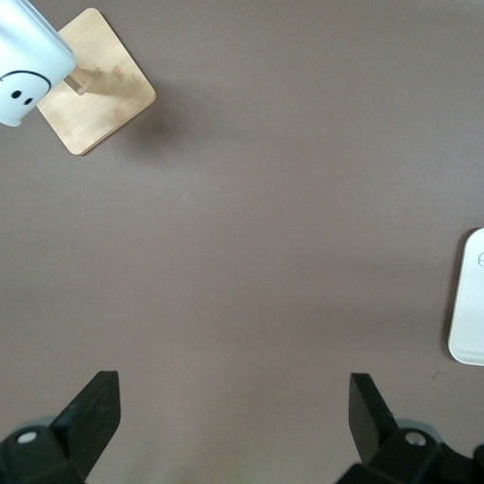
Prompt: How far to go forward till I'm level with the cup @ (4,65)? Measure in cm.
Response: Roughly 16.3 centimetres

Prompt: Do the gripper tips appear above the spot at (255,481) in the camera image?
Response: Yes

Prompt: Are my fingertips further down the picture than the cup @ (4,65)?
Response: Yes

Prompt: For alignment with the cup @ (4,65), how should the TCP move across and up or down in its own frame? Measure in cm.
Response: 19.4 centimetres to the left; 19.4 centimetres up

